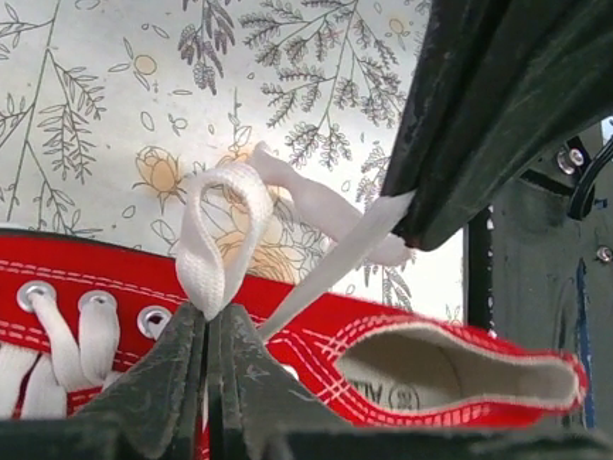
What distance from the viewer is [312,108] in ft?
0.93

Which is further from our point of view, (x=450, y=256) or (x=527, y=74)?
(x=450, y=256)

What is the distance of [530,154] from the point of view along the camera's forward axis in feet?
0.40

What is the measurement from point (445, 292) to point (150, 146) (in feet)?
0.49

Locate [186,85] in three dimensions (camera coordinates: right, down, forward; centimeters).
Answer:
(-5.1, -6.0, 25.0)

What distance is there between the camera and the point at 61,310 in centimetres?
15.4

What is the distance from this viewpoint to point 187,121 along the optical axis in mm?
245

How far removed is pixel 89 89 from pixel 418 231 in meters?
0.16

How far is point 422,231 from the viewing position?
0.378 feet

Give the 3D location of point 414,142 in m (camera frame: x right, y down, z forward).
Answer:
(0.018, -0.015, 0.109)

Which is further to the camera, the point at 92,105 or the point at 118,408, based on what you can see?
the point at 92,105

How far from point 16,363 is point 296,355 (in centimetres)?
7.4

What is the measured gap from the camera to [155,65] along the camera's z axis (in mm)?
245

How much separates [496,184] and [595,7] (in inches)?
1.36

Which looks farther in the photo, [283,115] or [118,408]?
[283,115]

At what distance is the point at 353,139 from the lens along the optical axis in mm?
290

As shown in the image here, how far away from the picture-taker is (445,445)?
0.110ft
